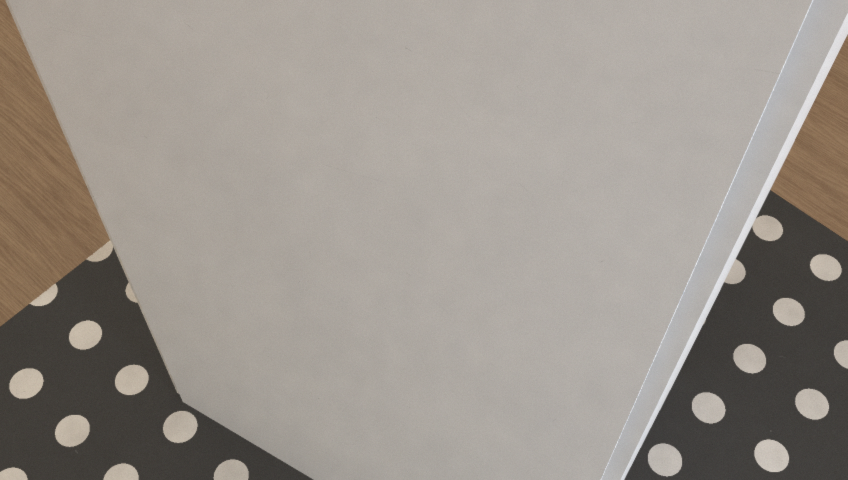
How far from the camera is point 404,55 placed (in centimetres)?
32.8

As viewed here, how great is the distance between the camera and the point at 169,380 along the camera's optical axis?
79.7 cm

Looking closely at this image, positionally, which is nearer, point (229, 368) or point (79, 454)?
point (229, 368)

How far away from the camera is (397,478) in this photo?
2.143 ft

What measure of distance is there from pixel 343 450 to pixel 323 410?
0.165 feet

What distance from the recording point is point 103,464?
763 millimetres

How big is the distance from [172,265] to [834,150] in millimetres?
1647

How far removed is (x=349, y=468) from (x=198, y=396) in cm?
13.2

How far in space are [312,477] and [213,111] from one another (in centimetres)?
39.8

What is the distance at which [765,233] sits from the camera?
873 millimetres

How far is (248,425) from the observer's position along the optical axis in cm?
74.2

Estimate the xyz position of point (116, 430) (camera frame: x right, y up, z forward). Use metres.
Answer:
(-0.221, -0.137, 0.776)

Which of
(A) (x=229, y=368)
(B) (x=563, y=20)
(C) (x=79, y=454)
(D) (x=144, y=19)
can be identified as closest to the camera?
(B) (x=563, y=20)

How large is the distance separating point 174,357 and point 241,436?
0.095 meters

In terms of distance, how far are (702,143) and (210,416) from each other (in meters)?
0.562

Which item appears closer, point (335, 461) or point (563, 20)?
point (563, 20)

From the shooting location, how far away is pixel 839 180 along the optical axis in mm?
1926

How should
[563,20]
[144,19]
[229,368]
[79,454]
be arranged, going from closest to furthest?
[563,20] → [144,19] → [229,368] → [79,454]

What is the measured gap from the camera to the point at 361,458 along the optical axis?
0.661 meters

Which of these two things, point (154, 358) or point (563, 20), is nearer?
point (563, 20)

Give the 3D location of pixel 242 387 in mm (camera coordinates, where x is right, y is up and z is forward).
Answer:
(-114, -93, 682)

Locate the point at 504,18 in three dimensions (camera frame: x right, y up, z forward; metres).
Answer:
(0.022, 0.060, 0.292)

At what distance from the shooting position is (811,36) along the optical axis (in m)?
0.247
